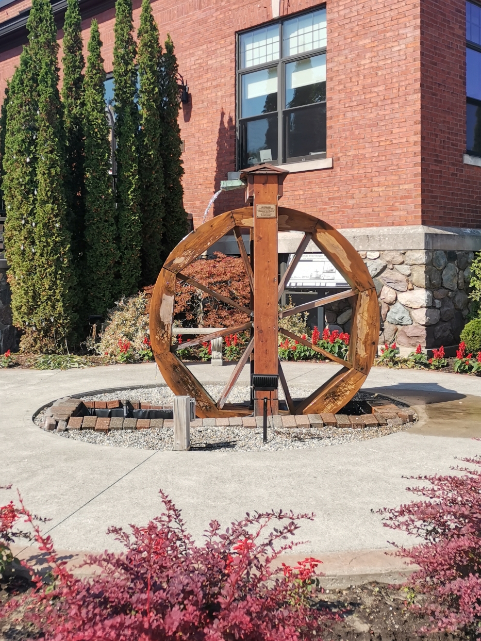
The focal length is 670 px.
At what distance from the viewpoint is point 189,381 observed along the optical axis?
622cm

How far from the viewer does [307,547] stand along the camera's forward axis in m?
3.40

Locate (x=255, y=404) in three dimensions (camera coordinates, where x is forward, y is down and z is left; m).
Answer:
(6.04, 0.73, -0.13)

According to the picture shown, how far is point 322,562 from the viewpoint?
10.5ft

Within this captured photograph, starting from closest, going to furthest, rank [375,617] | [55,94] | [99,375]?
1. [375,617]
2. [99,375]
3. [55,94]

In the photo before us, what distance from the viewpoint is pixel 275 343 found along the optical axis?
18.9ft

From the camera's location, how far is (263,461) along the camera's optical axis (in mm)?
4918

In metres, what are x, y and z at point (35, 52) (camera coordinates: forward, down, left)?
(10.40, -4.36, 3.35)

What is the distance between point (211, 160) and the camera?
12.4 metres

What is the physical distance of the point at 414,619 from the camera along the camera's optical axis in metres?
2.84

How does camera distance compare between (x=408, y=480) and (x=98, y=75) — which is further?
(x=98, y=75)

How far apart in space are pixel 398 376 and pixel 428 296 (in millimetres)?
1537

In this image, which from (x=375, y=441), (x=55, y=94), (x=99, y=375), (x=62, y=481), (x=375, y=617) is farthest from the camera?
(x=55, y=94)

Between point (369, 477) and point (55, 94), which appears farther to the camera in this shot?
point (55, 94)

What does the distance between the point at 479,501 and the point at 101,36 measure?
14.4m

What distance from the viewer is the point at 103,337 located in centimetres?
1031

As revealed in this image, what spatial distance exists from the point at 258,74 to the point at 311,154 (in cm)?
198

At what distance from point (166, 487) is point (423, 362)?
5916 mm

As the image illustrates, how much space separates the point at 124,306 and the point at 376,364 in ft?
13.2

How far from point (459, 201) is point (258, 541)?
794 cm

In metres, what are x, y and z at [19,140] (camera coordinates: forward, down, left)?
(10.28, -2.86, 3.52)

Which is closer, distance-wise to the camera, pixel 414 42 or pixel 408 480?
pixel 408 480

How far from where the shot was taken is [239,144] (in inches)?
472
